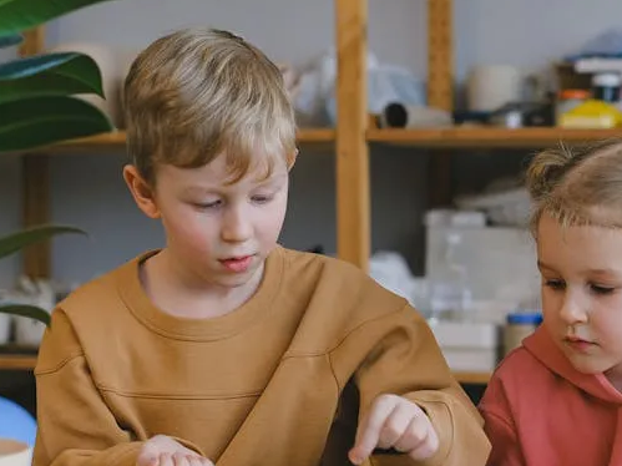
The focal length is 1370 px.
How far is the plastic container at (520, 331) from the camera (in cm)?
279.9
